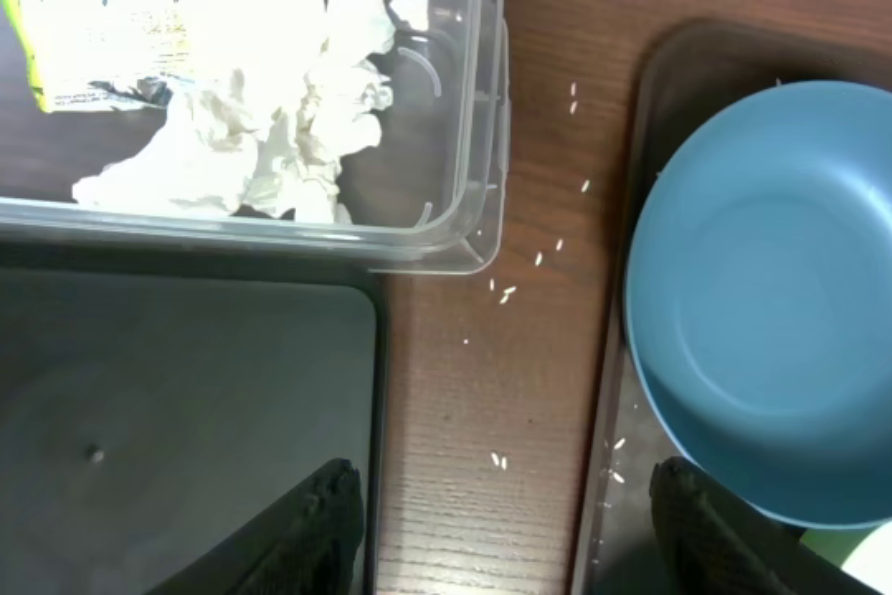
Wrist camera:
**Question:** From the camera's view, to reach the black tray seen at <167, 412>, which way must the dark-blue dish seen at <821, 298> travel horizontally?
**Answer:** Left.

**Question:** For reaching the black tray seen at <167, 412>, does the dark-blue dish seen at <821, 298> go up or down in the picture?
**Answer:** Down.

**Question:** gripper goes 26 centimetres forward, fingertips short of the black tray seen at <167, 412>? (yes/no)
**Answer:** No.

